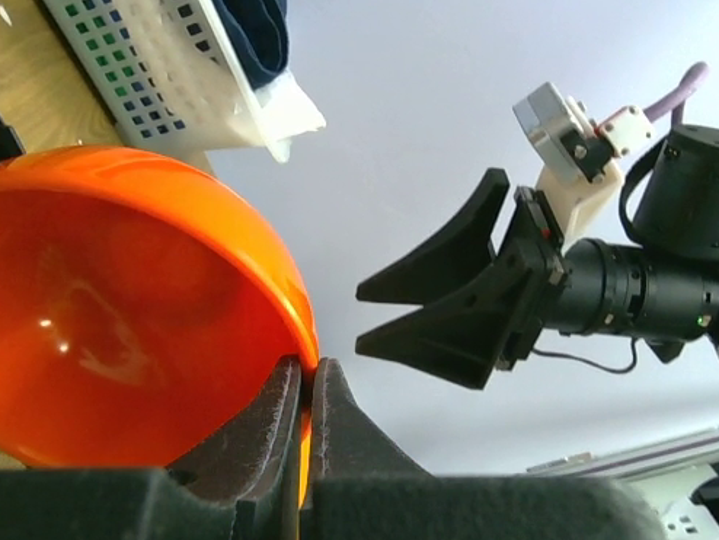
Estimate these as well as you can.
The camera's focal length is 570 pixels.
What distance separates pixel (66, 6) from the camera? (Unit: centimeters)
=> That's 33.7 cm.
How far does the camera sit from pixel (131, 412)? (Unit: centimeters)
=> About 17.7 cm.
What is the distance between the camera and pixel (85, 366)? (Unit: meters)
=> It's roughly 0.175 m from the lens.
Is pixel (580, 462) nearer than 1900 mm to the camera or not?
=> yes
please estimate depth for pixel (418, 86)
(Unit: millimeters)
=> I'd say 606 mm.
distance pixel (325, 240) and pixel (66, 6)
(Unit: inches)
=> Approximately 15.5 in.
